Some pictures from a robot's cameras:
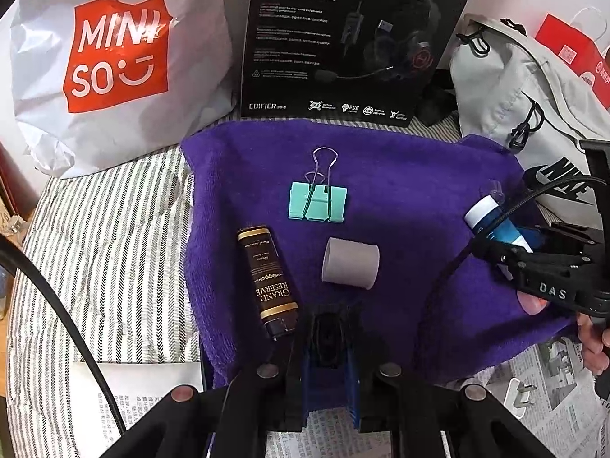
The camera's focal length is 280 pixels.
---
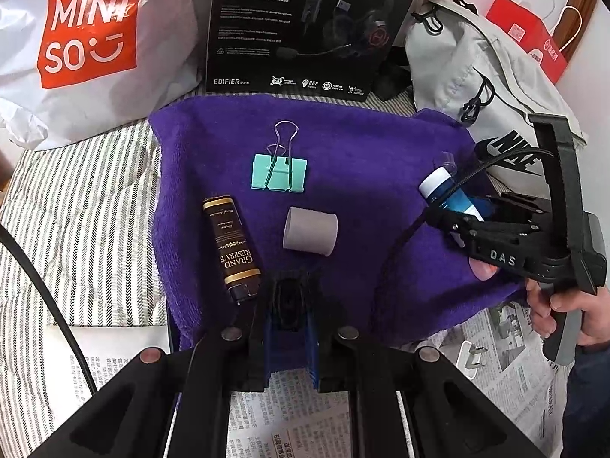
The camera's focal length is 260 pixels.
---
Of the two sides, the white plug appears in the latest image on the right.
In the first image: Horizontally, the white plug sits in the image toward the right.
